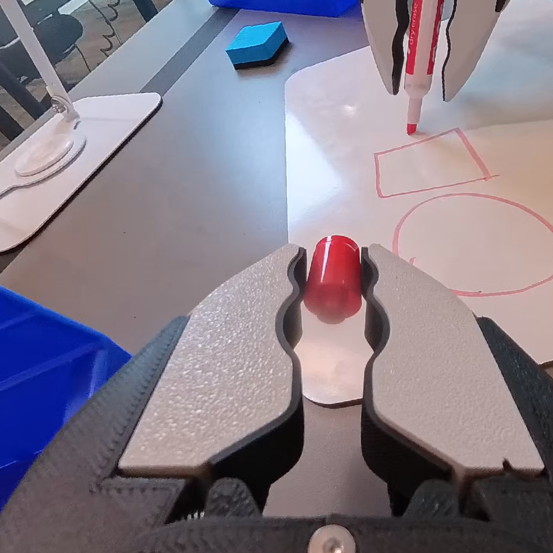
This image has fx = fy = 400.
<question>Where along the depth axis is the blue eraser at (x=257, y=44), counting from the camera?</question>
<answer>about 401 mm</answer>
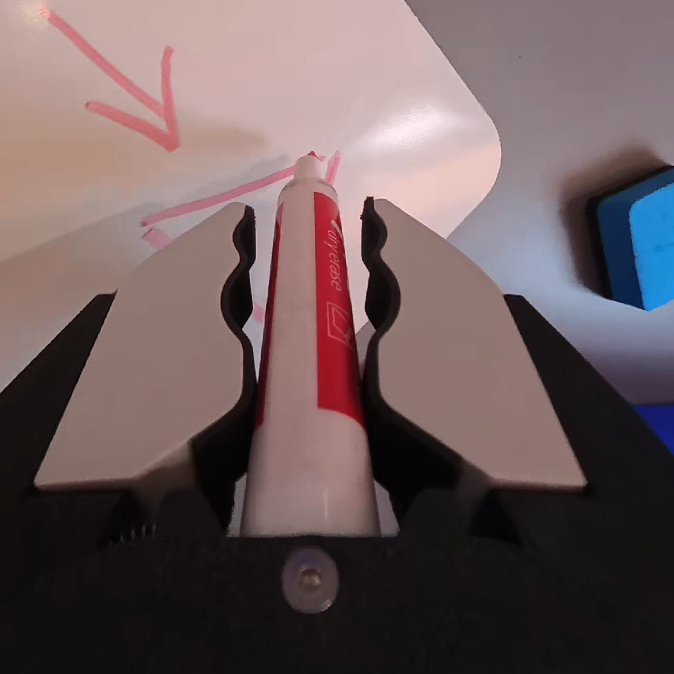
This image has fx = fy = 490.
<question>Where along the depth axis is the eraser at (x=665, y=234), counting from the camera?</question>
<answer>about 197 mm</answer>
